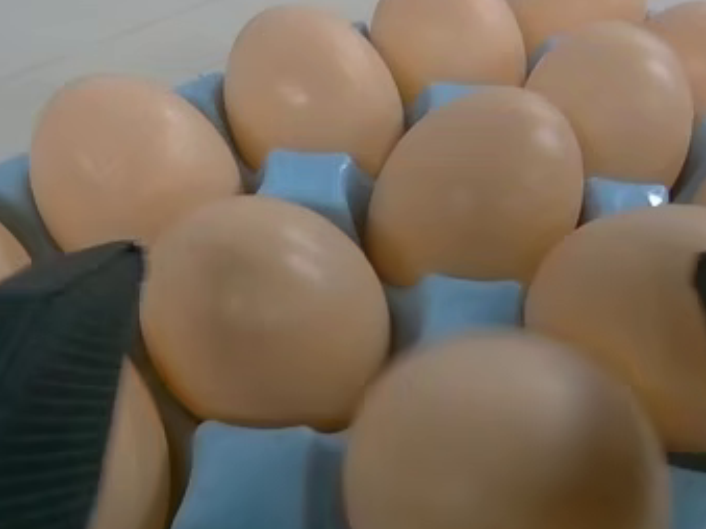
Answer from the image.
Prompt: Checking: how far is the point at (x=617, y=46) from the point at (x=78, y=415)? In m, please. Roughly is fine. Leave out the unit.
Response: 0.14

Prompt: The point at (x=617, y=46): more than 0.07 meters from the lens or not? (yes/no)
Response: yes

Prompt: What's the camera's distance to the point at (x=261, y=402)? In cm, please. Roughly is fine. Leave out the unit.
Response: 12

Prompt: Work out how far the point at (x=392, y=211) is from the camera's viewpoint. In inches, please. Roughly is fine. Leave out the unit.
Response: 6

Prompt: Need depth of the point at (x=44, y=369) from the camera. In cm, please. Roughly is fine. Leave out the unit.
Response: 7

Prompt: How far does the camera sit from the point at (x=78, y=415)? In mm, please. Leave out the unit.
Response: 80

